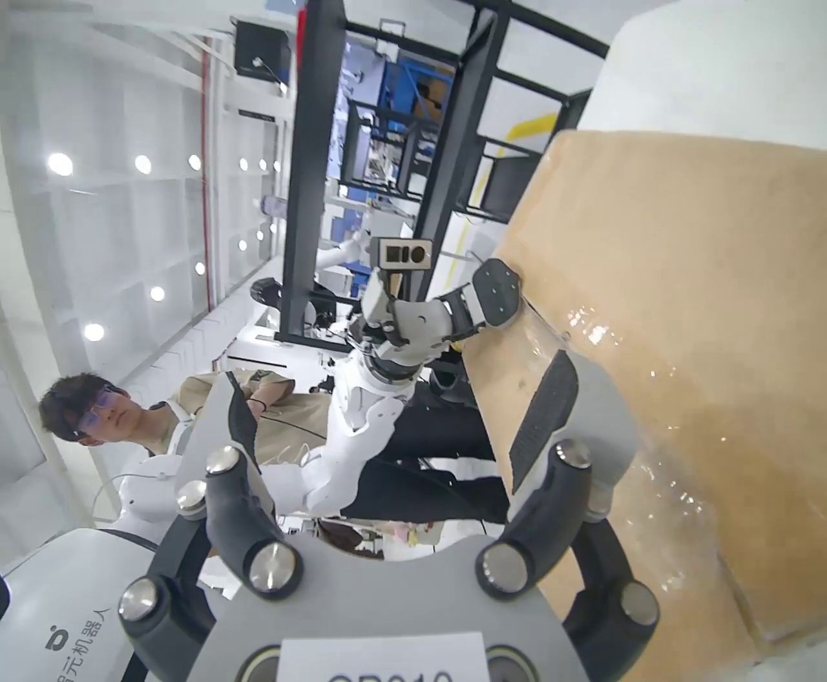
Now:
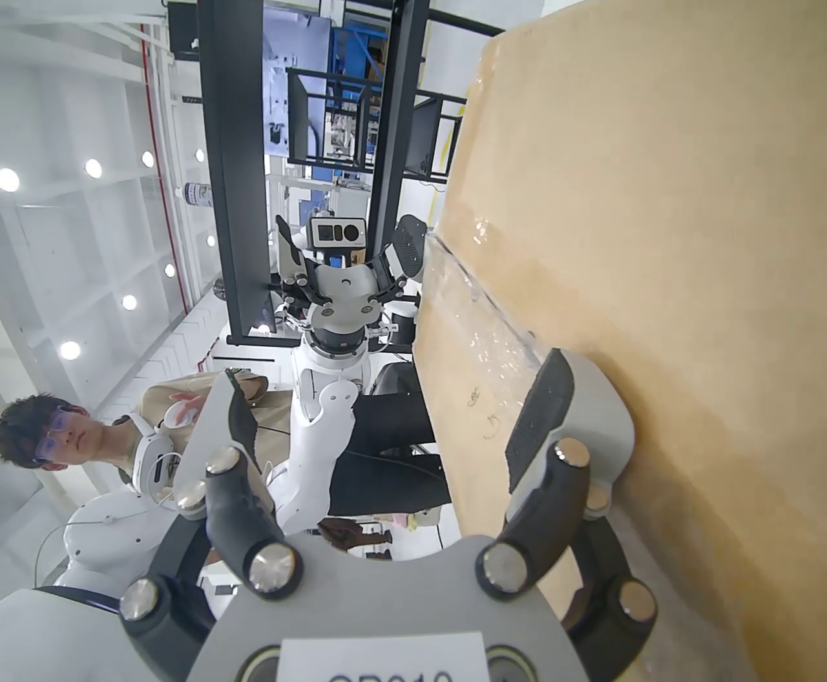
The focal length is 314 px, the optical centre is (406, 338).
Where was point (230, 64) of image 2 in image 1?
[316, 97]
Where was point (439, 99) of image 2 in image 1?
[483, 141]
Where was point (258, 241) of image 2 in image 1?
[309, 253]
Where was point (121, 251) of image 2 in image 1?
[157, 244]
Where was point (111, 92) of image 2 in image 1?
[168, 95]
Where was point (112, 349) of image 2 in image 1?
[133, 336]
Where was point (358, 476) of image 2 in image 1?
[377, 479]
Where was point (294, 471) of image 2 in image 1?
[329, 464]
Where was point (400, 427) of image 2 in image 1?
[420, 438]
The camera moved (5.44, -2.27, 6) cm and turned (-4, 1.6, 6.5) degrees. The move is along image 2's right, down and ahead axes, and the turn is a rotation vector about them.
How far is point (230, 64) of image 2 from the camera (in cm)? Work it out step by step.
Same point in image 1: (316, 97)
Lens distortion: too large to triangulate
Estimated depth ~ 51.2 cm
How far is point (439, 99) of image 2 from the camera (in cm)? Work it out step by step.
Same point in image 1: (483, 141)
Lens distortion: too large to triangulate
Estimated depth ~ 133.6 cm
